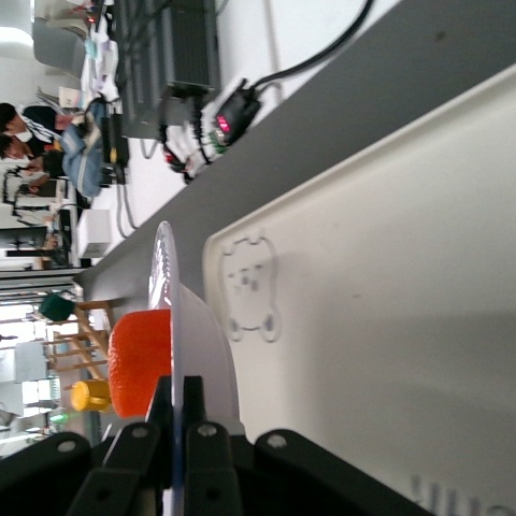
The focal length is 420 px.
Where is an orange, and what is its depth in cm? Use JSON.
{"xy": [141, 335], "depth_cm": 21.4}
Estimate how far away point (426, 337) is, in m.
0.217
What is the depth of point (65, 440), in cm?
11.3
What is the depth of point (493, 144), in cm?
18.2
